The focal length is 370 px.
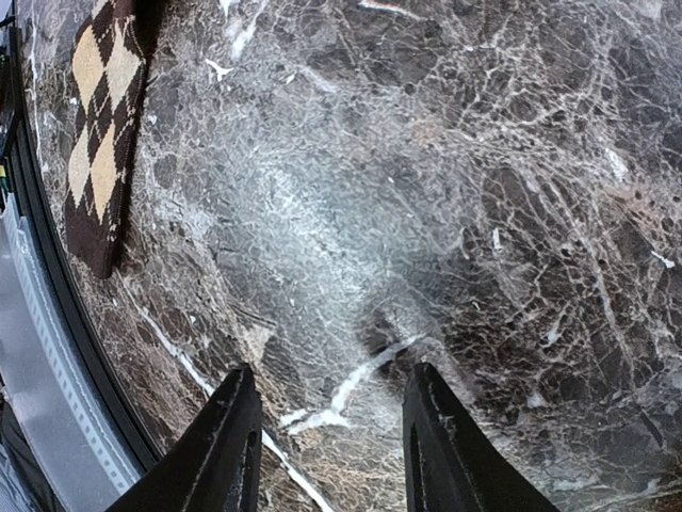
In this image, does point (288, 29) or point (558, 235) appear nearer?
point (558, 235)

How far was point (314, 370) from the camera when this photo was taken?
125 mm

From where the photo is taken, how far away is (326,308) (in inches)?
4.71

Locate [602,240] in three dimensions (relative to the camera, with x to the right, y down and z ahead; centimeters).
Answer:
(7.2, -0.4, 7.9)

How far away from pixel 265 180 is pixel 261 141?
14 mm

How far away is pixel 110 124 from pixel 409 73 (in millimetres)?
155

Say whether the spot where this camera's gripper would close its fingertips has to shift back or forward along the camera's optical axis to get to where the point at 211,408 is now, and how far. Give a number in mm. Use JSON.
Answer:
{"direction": "back", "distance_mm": 20}

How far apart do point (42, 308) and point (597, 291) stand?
1.192 ft

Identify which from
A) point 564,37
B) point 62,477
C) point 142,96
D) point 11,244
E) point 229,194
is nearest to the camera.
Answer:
point 564,37

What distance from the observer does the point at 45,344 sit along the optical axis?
258mm

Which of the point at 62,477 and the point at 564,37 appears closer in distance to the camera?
the point at 564,37

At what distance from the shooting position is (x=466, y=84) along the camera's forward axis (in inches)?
3.54

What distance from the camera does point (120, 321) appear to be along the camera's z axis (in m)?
0.184

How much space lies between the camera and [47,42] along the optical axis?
0.220 meters

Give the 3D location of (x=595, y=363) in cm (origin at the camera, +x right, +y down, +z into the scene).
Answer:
(7.5, 3.0, 8.2)

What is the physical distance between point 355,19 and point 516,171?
0.228ft

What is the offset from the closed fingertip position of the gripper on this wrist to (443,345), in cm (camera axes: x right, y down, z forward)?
(3.3, -0.4, 2.2)

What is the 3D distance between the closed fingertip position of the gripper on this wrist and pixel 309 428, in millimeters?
62

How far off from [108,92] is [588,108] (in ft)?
0.706

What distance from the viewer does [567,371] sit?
3.39 inches

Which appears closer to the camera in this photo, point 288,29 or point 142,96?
point 288,29

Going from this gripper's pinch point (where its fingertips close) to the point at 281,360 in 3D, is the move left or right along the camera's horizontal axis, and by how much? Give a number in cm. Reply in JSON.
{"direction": "left", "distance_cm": 1.9}

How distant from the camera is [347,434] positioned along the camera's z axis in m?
0.122

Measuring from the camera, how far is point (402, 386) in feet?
0.363

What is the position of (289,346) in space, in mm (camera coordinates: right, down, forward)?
(-15, 32, 129)

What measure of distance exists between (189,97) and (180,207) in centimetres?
4.8

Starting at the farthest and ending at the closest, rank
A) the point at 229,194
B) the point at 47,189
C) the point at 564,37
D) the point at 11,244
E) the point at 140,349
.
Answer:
the point at 11,244
the point at 47,189
the point at 140,349
the point at 229,194
the point at 564,37
